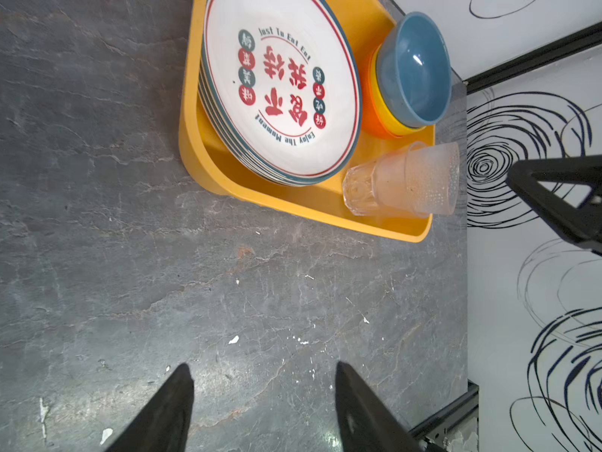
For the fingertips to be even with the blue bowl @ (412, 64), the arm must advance 31.8 cm.
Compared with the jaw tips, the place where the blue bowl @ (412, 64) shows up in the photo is higher.
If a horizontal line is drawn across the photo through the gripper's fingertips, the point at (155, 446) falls below it.
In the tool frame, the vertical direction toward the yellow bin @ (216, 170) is up.
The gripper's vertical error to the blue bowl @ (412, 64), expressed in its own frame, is 12.0 cm up.
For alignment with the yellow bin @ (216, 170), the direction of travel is left.
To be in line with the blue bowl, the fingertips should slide 19.6 cm right.
